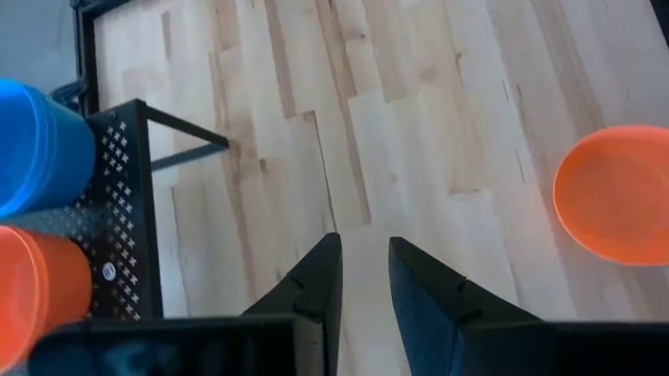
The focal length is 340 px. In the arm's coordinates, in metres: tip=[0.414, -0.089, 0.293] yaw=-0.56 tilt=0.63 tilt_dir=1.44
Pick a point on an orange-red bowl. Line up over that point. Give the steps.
Orange-red bowl: at (614, 195)
Going straight down, the gripper lands at: (422, 262)
Offset right in the image ≈ 0.185 m
Offset up in the image ≈ 0.061 m
Image right, in the arm's axes = (cos(yaw), sin(yaw)) = (cos(-0.56), sin(-0.56)) = (0.847, -0.531)
Image up, in the arm's axes = (-sin(yaw), cos(yaw)) = (0.531, 0.847)
Move = offset right · image right + offset up · image up = 0.185 · (0.847, -0.531) + 0.061 · (0.531, 0.847) = (0.189, -0.047) m
Target = tip + move = (0.414, -0.089) + (0.189, -0.047) = (0.603, -0.136) m
Distance to move = √(0.189² + (-0.047)²) = 0.195 m
Already lined up (within 0.02 m)? 0.195 ≥ 0.02, so no
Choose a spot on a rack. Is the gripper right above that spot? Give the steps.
Rack: at (123, 226)
Going straight down, the gripper lands at: (422, 262)
Offset right in the image ≈ -0.251 m
Offset up in the image ≈ 0.030 m
Image right, in the arm's axes = (cos(yaw), sin(yaw)) = (cos(-0.56), sin(-0.56)) = (0.847, -0.531)
Image up, in the arm's axes = (-sin(yaw), cos(yaw)) = (0.531, 0.847)
Move = offset right · image right + offset up · image up = -0.251 · (0.847, -0.531) + 0.030 · (0.531, 0.847) = (-0.197, 0.159) m
Target = tip + move = (0.414, -0.089) + (-0.197, 0.159) = (0.217, 0.070) m
Distance to move = √((-0.197)² + 0.159²) = 0.253 m
Lined up (within 0.02 m)? 0.253 ≥ 0.02, so no
